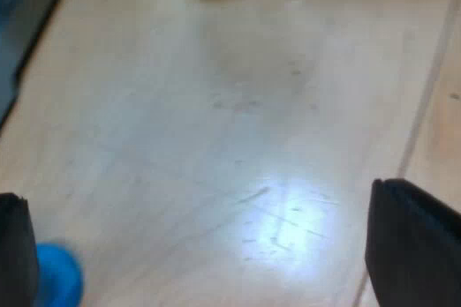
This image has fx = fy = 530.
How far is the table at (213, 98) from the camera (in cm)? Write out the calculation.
Actual size ≈ 24.9 cm
Opposite edges: (38, 49), (402, 152)
Apparent size = √((402 − 38)² + (152 − 49)²) = 378 px
Depth = focal length × actual size ÷ apparent size = 530 × 24.9 ÷ 378 = 34.9 cm
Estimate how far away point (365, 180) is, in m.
0.33
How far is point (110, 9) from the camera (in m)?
0.38
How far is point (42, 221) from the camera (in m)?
0.34
